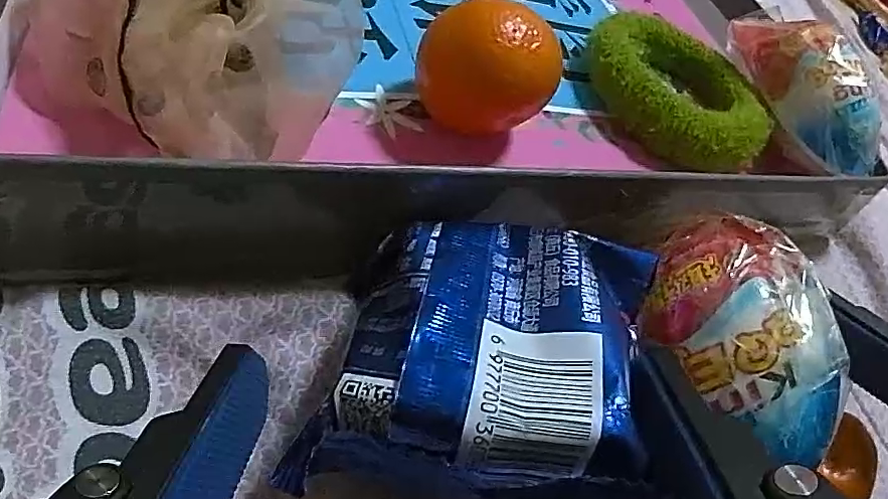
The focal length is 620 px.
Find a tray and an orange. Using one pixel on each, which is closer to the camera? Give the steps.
Tray: pixel (93, 196), depth ≈ 9.6 cm
Orange: pixel (490, 65), depth ≈ 14.9 cm
Compare the depths: 9.6 < 14.9
Answer: tray
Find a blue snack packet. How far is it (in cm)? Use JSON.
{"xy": [495, 387], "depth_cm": 9.6}
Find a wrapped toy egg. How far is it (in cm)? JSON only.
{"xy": [817, 96], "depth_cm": 19.9}
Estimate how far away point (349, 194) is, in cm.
11.5
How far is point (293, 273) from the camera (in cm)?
12.9
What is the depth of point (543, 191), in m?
0.133
